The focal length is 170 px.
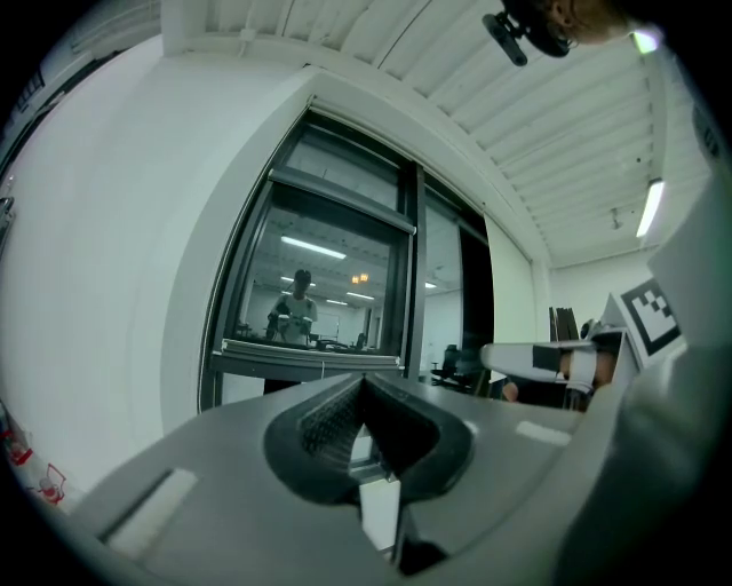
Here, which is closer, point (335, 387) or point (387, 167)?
point (335, 387)

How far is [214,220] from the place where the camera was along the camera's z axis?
0.348 metres

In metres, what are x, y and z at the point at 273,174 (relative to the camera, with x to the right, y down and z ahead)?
(-0.354, -0.467, 0.568)

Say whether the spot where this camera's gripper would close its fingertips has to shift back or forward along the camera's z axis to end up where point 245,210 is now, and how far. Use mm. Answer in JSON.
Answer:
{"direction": "forward", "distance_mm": 390}

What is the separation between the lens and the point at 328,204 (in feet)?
2.298

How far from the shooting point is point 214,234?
37.0 cm

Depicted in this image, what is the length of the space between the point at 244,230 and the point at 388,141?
1.018 m

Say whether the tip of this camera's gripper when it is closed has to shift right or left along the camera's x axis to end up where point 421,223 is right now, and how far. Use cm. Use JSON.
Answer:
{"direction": "right", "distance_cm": 30.8}

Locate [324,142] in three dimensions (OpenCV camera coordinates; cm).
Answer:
(-22.8, -88.6, 82.7)

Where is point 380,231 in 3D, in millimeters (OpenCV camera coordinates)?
(90, -304, 850)

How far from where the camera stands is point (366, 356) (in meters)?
0.705

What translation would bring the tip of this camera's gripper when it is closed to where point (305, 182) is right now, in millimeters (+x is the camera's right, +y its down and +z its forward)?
(-242, -503, 516)

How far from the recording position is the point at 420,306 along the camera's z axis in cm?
77.8

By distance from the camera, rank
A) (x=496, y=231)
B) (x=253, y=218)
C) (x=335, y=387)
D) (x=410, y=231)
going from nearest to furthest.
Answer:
(x=335, y=387) → (x=253, y=218) → (x=410, y=231) → (x=496, y=231)

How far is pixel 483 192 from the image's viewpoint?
3.925ft

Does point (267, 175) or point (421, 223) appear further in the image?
point (421, 223)

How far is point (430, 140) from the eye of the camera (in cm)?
90.6

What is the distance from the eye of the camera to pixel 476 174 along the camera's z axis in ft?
3.540

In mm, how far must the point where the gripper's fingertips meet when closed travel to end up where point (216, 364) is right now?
616

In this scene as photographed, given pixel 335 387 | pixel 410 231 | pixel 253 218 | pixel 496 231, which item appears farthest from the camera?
pixel 496 231

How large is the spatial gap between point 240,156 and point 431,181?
1185mm

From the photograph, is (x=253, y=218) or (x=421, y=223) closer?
(x=253, y=218)

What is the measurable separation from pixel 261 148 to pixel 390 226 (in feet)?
2.109

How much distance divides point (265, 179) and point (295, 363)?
0.723 metres

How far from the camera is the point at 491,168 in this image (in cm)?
108.6

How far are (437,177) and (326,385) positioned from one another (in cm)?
142.0

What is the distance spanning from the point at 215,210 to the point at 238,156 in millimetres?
163
